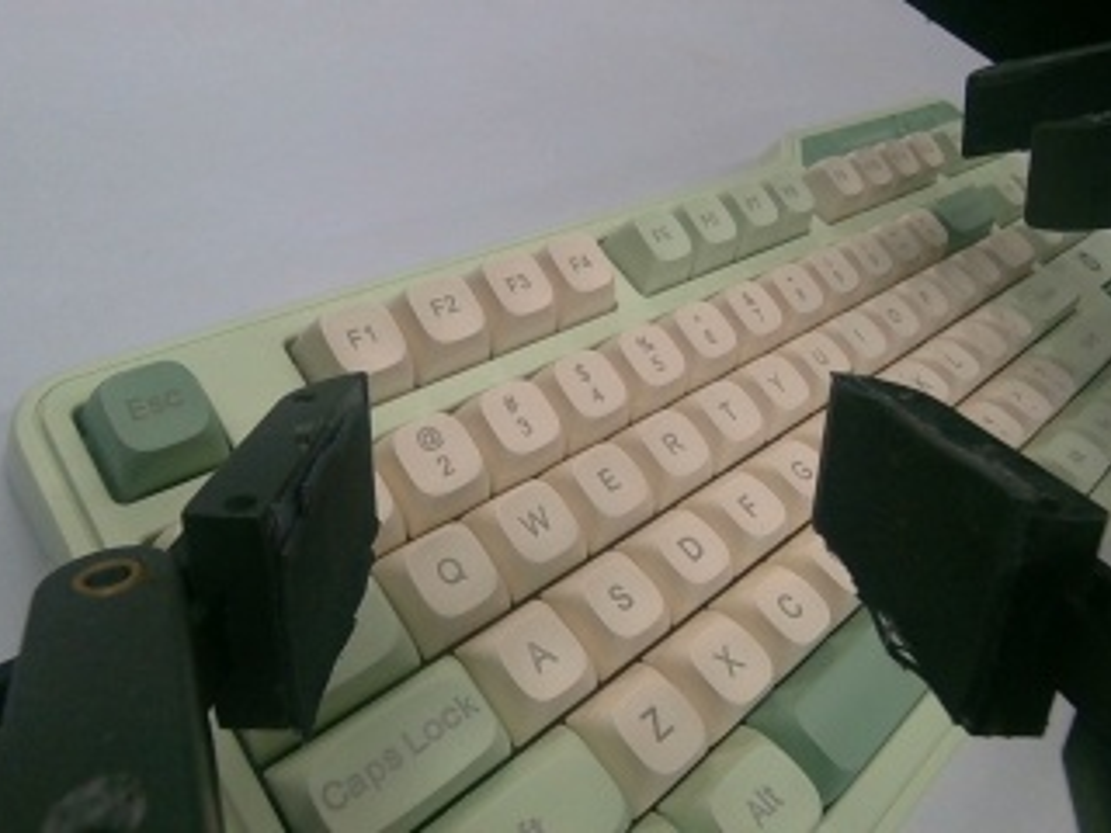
(1) Please work out how wide the green Esc key is.
Solution: 0.020 metres
(2) Estimate the distance between the camera and the keyboard.
a) 0.978 metres
b) 0.250 metres
c) 0.126 metres
d) 0.494 metres
Solution: c)
(3) how far away is the keyboard at <616, 671> from the green Esc key at <151, 425>
a) 0.128 metres
b) 0.037 metres
c) 0.085 metres
d) 0.056 metres
Solution: c)
(4) What's the distance from my viewpoint to the green Esc key?
a) 0.252 metres
b) 0.372 metres
c) 0.116 metres
d) 0.171 metres
Solution: c)
